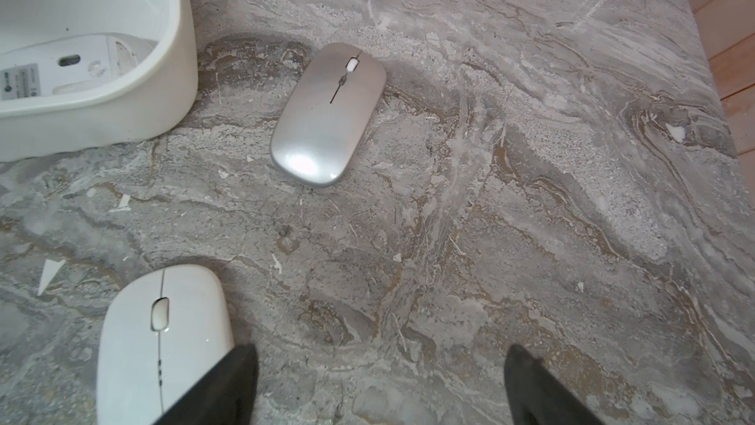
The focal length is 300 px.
### Teleop here, how wide is the mouse seen at (332, 101) so I can set the jaws?
~5.7 cm

### What's your best estimate of how long the mouse seen at (332, 101) is?
~10.7 cm

